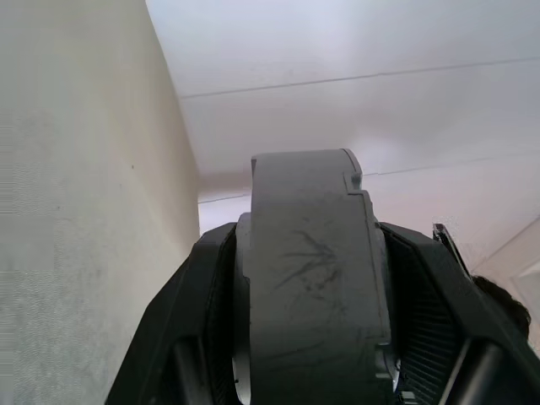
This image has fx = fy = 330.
### Can you tell how much farther the camera is from the spot at (364, 192) than from the spot at (321, 349)?
Options: 0.023 m | 0.041 m
0.023 m

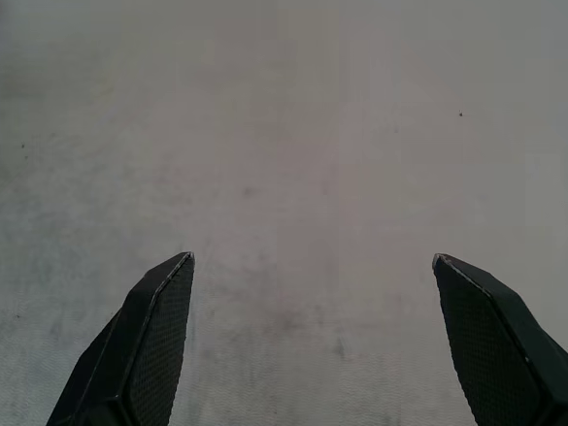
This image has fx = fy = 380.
### Can you tell how much farther the camera is from the spot at (85, 292) than from the spot at (474, 408)?
Options: 0.046 m | 0.114 m | 0.073 m | 0.029 m
0.073 m

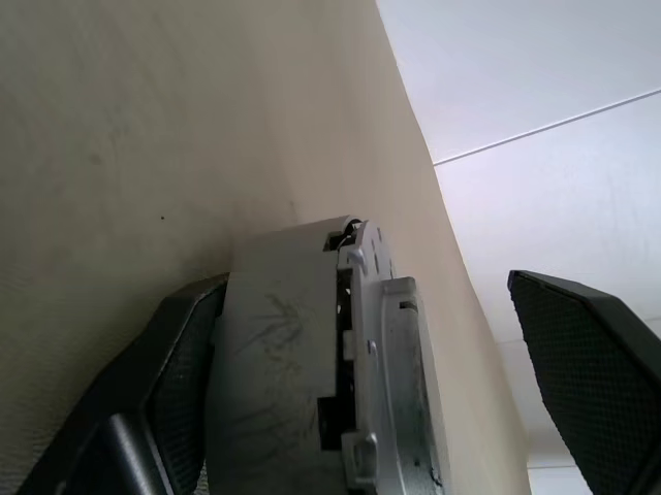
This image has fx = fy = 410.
### Can you tell how much farther the camera is from the spot at (607, 173) than from the spot at (527, 285)?
Options: 0.297 m | 0.568 m | 0.155 m | 1.087 m
0.568 m

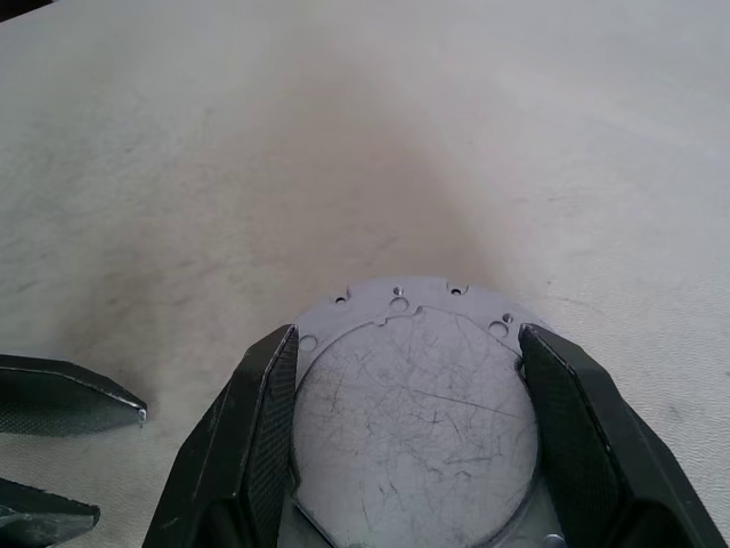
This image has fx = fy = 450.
### Can you tell how much farther the camera is from the spot at (156, 199) than from the spot at (99, 426)?
Options: 0.136 m | 0.069 m | 0.266 m | 0.520 m
0.069 m

